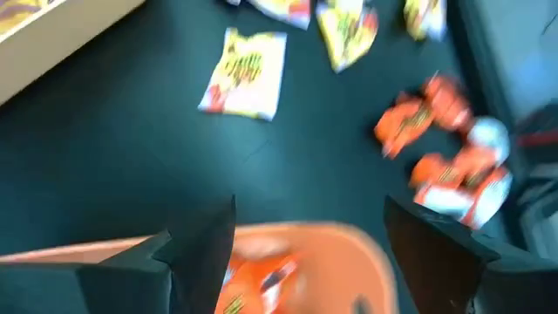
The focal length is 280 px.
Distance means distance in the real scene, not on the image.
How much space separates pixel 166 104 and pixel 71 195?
0.364ft

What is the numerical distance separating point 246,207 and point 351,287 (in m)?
0.122

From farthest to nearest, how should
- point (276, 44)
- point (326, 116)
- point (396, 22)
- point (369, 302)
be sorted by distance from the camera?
point (396, 22)
point (326, 116)
point (276, 44)
point (369, 302)

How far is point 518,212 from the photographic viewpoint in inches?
14.59

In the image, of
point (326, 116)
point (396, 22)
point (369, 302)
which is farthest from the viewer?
point (396, 22)

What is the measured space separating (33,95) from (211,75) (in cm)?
14.7

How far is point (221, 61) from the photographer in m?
0.276

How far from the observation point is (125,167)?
248 mm

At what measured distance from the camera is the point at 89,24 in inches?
8.14

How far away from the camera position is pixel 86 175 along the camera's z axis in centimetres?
23.9

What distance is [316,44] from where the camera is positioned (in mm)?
314

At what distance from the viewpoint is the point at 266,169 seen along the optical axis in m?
0.287

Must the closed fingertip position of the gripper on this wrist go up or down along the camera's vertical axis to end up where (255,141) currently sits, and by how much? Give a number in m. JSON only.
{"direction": "up", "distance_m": 0.035}

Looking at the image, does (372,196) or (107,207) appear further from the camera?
(372,196)

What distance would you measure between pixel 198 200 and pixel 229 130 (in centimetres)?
7.3

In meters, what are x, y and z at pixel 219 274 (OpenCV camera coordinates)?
(-0.020, 0.036, 0.087)

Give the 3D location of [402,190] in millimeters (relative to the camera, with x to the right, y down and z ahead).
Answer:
(143, 39, 337)

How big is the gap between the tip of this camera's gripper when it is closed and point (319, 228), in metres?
0.095

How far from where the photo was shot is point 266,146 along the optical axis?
28.9 cm

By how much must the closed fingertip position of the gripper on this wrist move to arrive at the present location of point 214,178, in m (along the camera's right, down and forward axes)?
(-0.076, 0.001, 0.162)

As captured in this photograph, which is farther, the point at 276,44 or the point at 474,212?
the point at 474,212

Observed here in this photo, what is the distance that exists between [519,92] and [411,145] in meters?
0.229

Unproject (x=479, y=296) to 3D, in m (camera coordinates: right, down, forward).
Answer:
(0.042, 0.030, 0.060)

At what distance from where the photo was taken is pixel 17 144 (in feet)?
0.738

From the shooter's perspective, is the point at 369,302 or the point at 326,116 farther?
the point at 326,116

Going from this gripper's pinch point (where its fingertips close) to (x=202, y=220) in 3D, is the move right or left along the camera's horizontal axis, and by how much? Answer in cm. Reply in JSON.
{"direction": "left", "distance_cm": 3.4}

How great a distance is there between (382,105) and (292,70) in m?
0.117
